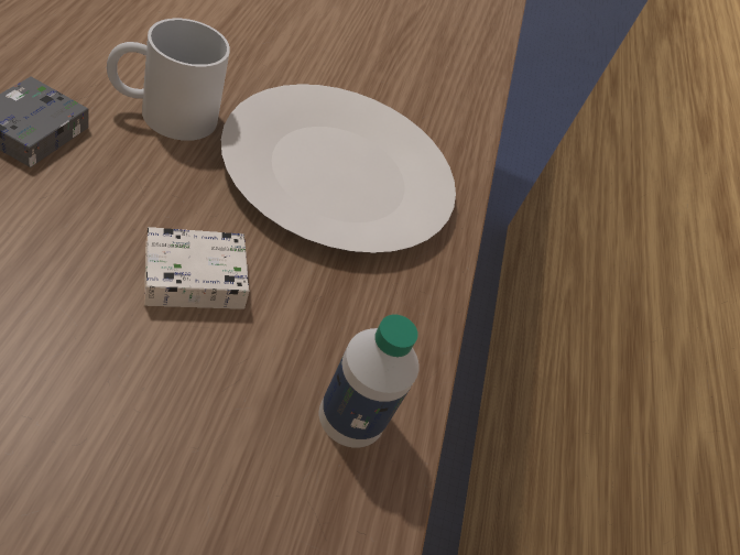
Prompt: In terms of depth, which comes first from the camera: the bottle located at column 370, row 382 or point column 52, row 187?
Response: bottle located at column 370, row 382

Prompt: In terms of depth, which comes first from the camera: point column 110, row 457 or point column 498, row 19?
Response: point column 110, row 457

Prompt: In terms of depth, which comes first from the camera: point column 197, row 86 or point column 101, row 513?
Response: point column 101, row 513

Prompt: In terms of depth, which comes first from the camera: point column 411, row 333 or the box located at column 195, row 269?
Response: point column 411, row 333

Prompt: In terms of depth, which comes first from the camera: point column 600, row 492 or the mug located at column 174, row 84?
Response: mug located at column 174, row 84

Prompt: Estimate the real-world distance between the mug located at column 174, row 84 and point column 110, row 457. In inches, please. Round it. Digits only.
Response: 15

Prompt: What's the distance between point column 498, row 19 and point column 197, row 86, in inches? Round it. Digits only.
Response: 25

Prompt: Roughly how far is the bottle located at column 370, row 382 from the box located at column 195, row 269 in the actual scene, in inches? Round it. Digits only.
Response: 8

